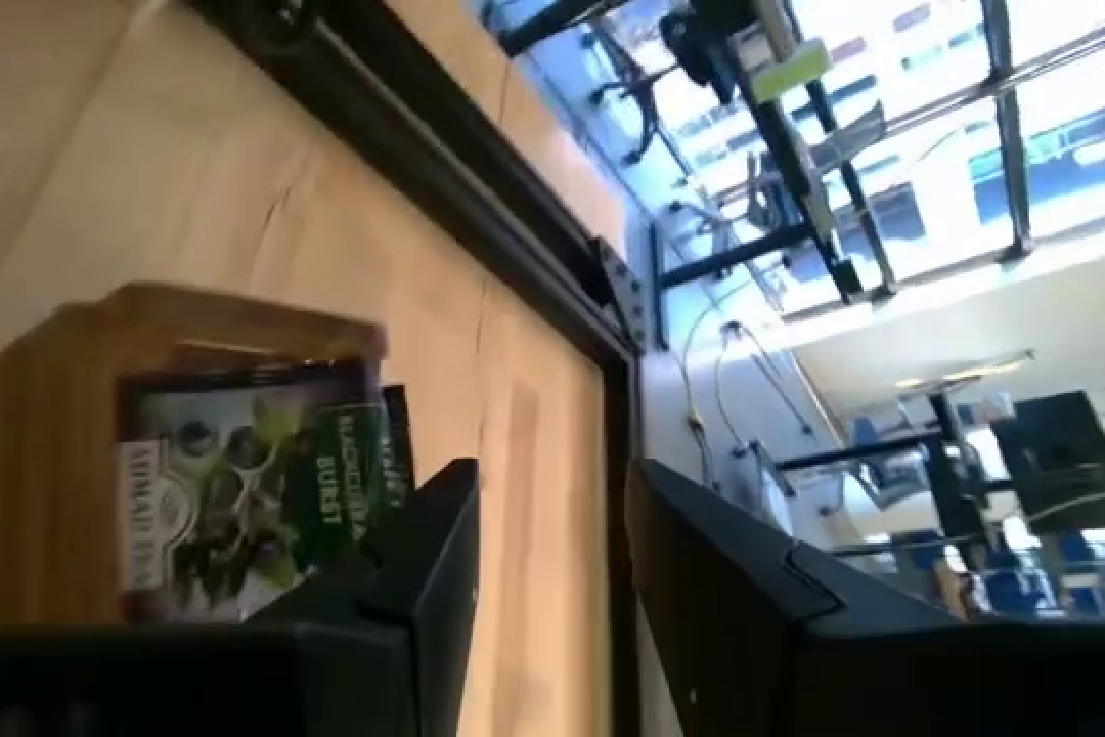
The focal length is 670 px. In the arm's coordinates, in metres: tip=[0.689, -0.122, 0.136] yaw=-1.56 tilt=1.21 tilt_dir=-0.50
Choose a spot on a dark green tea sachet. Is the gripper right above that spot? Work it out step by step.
Dark green tea sachet: at (254, 492)
Spot straight below the gripper: (182, 603)
Offset right in the picture ~ -0.018 m, ignoring height (the point only appears right of the landing spot because of the viewpoint)
Offset up in the picture ~ 0.010 m
Picture right, in the arm's axes = (cos(yaw), sin(yaw)) = (cos(-1.56), sin(-1.56)) = (0.011, -1.000)
Picture up, in the arm's axes = (-sin(yaw), cos(yaw)) = (1.000, 0.011)
Move = offset right * picture right + offset up * picture up = -0.018 * (0.011, -1.000) + 0.010 * (1.000, 0.011) = (0.010, 0.018) m
Target = tip + move = (0.689, -0.122) + (0.010, 0.018) = (0.699, -0.104) m
Length of the move = sqrt(0.010**2 + 0.018**2) = 0.021 m
Lined up (within 0.02 m)? 0.021 >= 0.02, so no
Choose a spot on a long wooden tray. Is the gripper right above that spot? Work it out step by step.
Long wooden tray: at (78, 351)
Spot straight below the gripper: (182, 603)
Offset right in the picture ~ -0.055 m
Offset up in the picture ~ 0.030 m
Picture right, in the arm's axes = (cos(yaw), sin(yaw)) = (cos(-1.56), sin(-1.56)) = (0.011, -1.000)
Picture up, in the arm's axes = (-sin(yaw), cos(yaw)) = (1.000, 0.011)
Move = offset right * picture right + offset up * picture up = -0.055 * (0.011, -1.000) + 0.030 * (1.000, 0.011) = (0.029, 0.055) m
Target = tip + move = (0.689, -0.122) + (0.029, 0.055) = (0.718, -0.067) m
Length of the move = sqrt(0.029**2 + 0.055**2) = 0.062 m
Lined up (within 0.02 m)? 0.062 >= 0.02, so no
